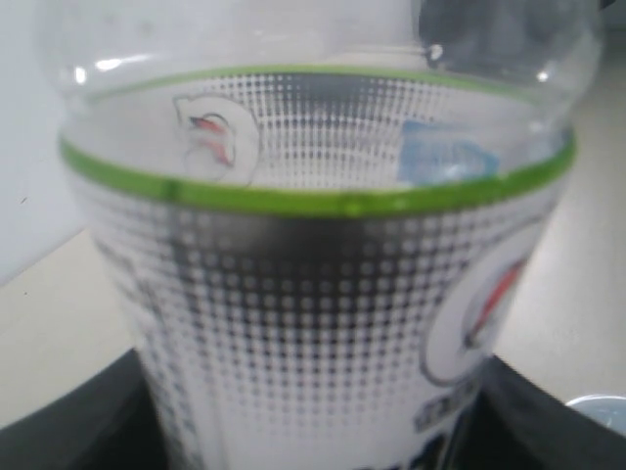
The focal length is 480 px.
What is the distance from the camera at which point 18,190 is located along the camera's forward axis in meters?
0.337

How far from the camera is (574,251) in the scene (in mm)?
251

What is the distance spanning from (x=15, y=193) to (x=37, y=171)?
2.2cm

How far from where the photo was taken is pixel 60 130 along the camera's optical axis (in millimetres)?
352

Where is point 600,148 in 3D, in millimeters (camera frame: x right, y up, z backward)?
(202, 45, -341)

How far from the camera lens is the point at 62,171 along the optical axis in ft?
1.173

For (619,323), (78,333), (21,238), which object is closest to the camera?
(619,323)

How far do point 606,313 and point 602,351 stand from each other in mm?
22

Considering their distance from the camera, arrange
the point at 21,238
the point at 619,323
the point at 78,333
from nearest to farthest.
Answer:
the point at 619,323 < the point at 78,333 < the point at 21,238

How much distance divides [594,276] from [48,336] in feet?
0.935

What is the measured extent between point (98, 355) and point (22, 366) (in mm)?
41

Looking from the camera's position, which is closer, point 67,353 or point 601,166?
point 67,353

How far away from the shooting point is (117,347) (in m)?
0.253

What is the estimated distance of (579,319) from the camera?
0.213 meters

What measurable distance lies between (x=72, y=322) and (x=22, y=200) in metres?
0.119

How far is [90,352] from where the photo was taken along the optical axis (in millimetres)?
251

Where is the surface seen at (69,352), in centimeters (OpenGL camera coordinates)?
(-12.6, -7.2, -25.4)

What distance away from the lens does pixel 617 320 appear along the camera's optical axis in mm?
208

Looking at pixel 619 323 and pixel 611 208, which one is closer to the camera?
pixel 619 323

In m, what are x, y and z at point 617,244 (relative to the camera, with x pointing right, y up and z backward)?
(0.158, -0.016, -0.250)

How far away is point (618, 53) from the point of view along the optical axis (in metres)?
0.518

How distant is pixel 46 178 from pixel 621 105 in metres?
0.456
